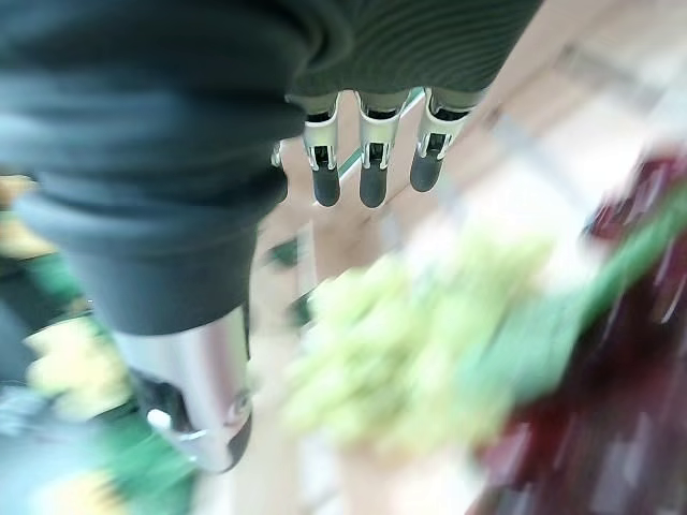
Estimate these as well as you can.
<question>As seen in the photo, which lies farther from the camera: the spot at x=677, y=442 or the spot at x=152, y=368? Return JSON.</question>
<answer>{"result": "spot at x=677, y=442"}</answer>
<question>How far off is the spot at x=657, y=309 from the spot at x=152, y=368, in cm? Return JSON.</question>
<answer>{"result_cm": 17.4}</answer>
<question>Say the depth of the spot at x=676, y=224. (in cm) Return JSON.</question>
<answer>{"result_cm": 12.9}</answer>
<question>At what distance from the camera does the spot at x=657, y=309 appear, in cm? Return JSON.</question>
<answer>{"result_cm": 12.8}</answer>
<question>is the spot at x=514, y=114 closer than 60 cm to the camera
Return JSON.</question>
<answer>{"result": true}</answer>
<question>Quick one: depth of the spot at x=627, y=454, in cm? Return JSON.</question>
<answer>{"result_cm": 12.0}</answer>
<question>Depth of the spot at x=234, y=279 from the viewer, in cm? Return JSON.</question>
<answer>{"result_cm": 7.1}</answer>
